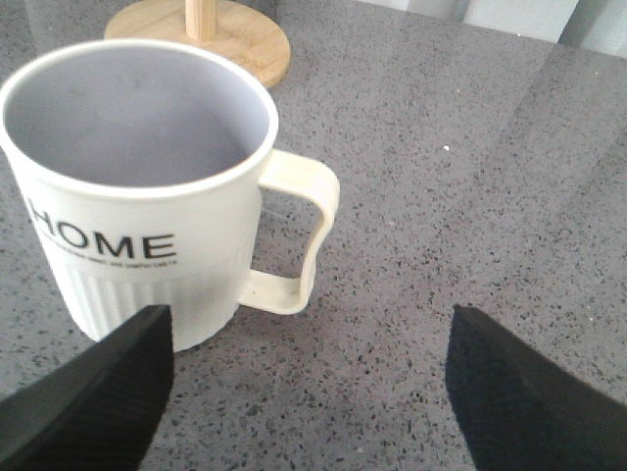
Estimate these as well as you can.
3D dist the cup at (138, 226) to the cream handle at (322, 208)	0.057 m
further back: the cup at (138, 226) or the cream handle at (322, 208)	the cream handle
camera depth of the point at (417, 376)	0.210 m
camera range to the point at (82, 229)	0.136 m
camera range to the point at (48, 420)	0.067 m
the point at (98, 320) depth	0.177 m
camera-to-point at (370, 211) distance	0.274 m
